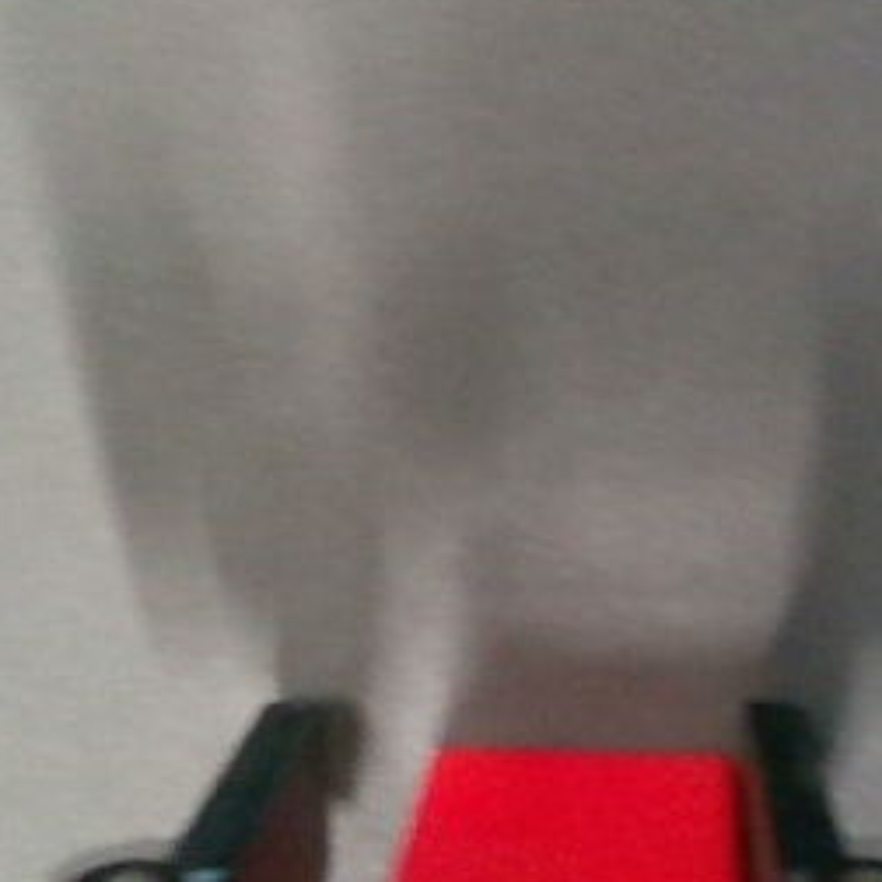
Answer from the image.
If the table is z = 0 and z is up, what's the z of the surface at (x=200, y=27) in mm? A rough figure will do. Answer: 0 mm
